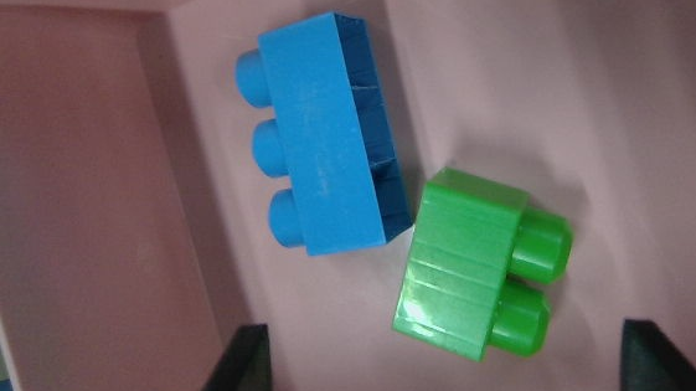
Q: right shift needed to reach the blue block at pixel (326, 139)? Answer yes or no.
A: No.
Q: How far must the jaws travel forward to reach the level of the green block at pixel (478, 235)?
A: 2.3 inches.
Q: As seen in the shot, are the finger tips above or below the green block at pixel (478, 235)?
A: Below.
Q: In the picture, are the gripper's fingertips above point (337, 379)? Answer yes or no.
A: Yes.
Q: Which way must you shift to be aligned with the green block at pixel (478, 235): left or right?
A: Right.
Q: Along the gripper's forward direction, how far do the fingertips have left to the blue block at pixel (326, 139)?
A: 3.1 inches.
